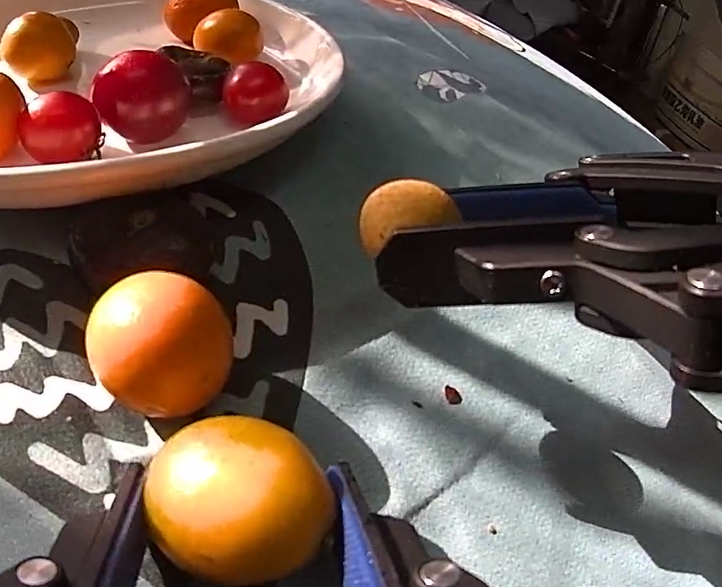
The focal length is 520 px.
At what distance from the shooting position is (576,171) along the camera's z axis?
0.14m

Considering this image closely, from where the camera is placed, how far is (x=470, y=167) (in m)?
0.27

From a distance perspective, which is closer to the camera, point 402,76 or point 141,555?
point 141,555

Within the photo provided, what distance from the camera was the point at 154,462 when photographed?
0.10 m

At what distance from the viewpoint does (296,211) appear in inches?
7.92

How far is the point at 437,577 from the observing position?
7.6 centimetres

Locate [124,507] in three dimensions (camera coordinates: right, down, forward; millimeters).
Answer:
(-45, 42, 88)

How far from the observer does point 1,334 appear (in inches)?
5.13

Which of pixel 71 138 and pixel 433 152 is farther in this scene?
pixel 433 152

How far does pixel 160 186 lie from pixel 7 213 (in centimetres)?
6.3

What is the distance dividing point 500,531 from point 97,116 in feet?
0.64

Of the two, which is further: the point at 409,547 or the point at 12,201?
the point at 12,201

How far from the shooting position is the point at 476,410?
0.16 metres

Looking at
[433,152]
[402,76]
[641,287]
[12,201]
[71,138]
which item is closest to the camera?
[641,287]

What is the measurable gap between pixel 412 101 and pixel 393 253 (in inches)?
8.36

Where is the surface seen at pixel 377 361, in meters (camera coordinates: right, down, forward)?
(0.005, 0.022, 0.166)

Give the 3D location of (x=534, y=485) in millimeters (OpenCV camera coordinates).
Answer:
(57, 58, 150)

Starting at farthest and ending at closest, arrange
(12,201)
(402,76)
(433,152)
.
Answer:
(402,76)
(433,152)
(12,201)

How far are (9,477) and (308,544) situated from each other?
0.08 m

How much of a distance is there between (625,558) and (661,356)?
10.1cm

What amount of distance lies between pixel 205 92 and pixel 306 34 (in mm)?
92

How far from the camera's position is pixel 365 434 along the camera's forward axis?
14.7 cm

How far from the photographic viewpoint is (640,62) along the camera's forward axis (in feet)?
3.82
